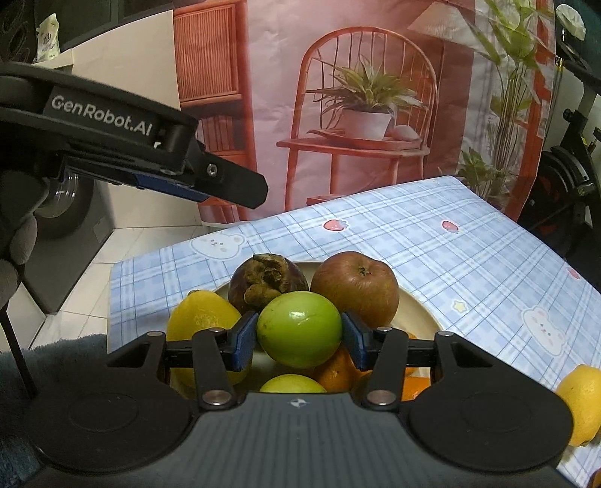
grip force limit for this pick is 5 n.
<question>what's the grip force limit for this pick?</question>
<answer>5 n</answer>
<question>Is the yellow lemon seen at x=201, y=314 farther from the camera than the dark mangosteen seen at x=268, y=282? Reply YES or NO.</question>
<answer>NO.</answer>
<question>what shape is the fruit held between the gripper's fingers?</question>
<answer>it's roundish, slightly oval.</answer>
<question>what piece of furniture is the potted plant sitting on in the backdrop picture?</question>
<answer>chair</answer>
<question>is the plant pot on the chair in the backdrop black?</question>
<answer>no, it's white</answer>
